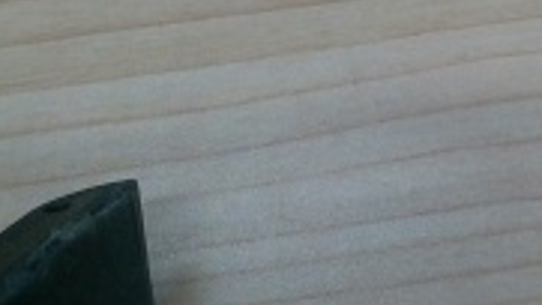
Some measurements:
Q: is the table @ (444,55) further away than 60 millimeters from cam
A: Yes.
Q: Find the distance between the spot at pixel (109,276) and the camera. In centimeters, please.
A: 8 centimeters.
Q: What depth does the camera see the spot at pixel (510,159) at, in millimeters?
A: 105 millimeters.
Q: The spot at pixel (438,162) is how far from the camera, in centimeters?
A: 11 centimeters.
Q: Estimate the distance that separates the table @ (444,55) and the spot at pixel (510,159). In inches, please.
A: 1 inch.
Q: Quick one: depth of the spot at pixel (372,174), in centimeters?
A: 11 centimeters.
